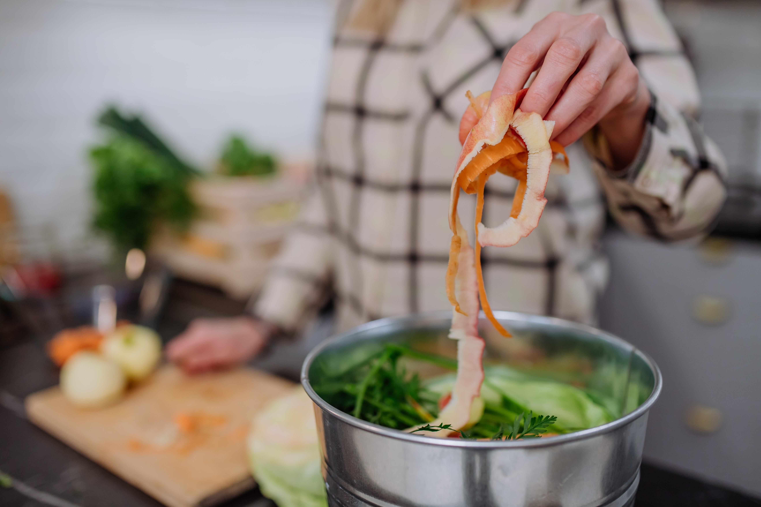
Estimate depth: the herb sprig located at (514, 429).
Its depth is about 0.478 m.
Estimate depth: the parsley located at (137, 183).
Its depth is about 1.284 m.
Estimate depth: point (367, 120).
Its depth is about 0.967 m.
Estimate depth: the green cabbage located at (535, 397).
Its depth is about 0.586 m.
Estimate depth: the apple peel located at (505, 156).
Its depth is about 0.466 m.
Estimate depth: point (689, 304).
Its depth is about 1.238 m.
